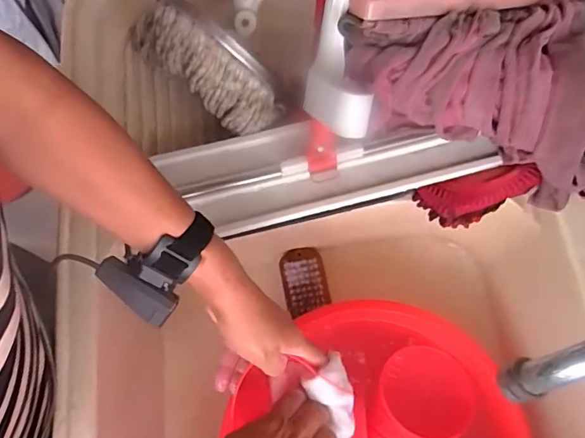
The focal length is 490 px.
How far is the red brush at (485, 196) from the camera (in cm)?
52.9
